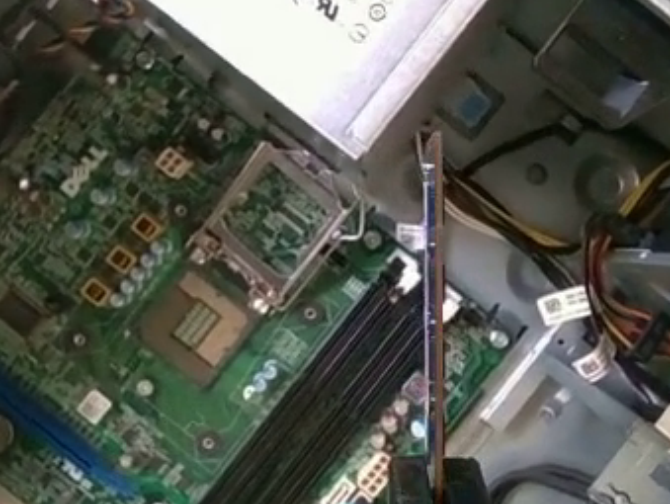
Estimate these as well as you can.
### Estimate depth: the spot at (516, 66).
1) 142 cm
2) 71 cm
3) 36 cm
4) 285 cm
3)

### Estimate depth: the spot at (143, 273).
1) 21 cm
2) 35 cm
3) 60 cm
2)

### Estimate depth: the spot at (83, 319).
1) 54 cm
2) 36 cm
2)

